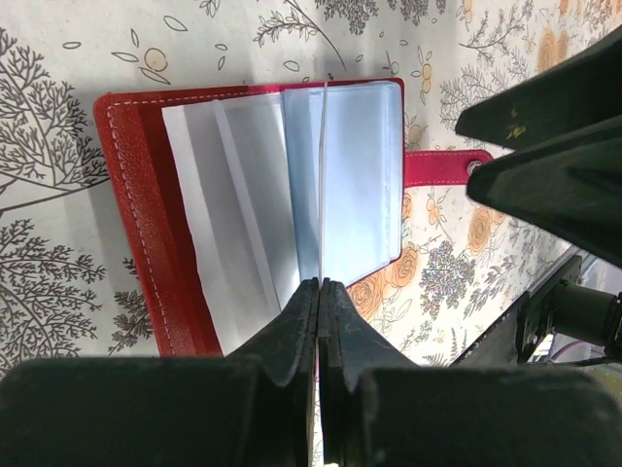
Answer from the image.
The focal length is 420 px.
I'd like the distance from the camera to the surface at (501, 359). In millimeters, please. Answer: around 421 mm
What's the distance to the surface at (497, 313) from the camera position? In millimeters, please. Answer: around 396 mm
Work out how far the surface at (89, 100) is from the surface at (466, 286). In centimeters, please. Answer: around 29.8 cm
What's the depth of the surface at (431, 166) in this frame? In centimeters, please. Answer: around 24.3 cm
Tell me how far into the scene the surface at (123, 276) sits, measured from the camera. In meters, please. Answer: around 0.145 m
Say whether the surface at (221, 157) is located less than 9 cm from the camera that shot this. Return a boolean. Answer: false
